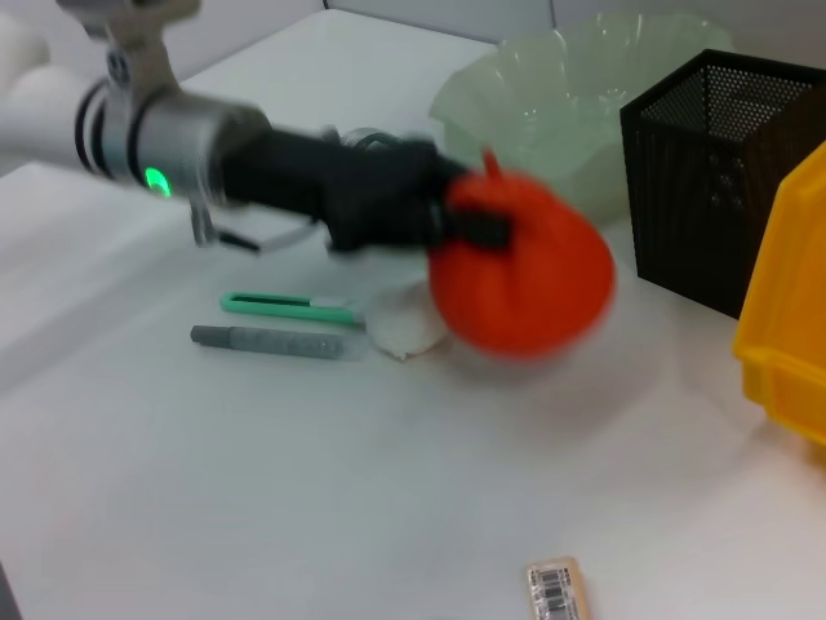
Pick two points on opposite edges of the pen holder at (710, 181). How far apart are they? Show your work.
True size ≈ 12.8 cm
Edges: (653, 282), (753, 57)
Apparent size = √((753 - 653)² + (282 - 57)²) = 246 px
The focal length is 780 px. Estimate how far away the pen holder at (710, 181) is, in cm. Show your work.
Depth = focal length · true size / apparent size = 780 · 12.8 / 246 = 40.6 cm
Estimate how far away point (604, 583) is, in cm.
32.8
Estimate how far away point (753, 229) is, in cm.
38.1
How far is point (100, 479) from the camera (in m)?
0.45
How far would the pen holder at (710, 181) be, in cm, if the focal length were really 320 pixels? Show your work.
Depth = focal length · true size / apparent size = 320 · 12.8 / 246 = 16.7 cm
